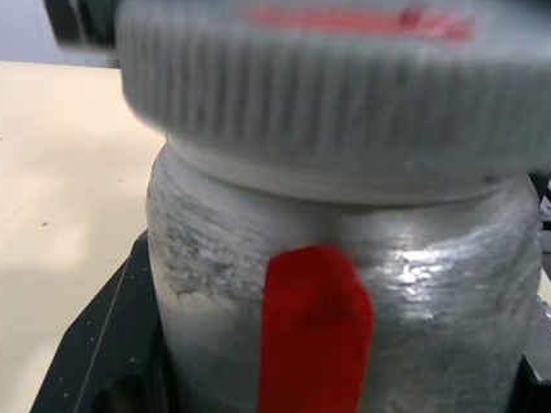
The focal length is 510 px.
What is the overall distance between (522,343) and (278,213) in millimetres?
34

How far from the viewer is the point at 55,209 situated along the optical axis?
0.346 meters

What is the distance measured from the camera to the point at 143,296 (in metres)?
0.069

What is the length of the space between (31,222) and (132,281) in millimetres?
296

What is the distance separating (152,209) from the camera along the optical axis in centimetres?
6.2

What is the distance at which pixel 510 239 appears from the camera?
0.058 metres

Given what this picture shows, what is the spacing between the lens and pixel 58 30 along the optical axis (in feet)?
0.186

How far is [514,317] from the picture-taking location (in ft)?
0.192

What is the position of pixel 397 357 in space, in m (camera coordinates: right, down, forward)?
(0.013, 0.016, 0.055)

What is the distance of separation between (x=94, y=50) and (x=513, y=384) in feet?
0.210

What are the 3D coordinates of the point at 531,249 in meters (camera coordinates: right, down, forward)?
(0.031, 0.005, 0.061)

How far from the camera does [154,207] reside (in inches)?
2.41

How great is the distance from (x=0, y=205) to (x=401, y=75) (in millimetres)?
362

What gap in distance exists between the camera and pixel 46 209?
34.6cm

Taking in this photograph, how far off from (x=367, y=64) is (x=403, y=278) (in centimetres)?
2.3

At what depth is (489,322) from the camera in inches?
2.23

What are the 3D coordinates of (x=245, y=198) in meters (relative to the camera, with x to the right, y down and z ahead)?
(-0.003, -0.001, 0.055)
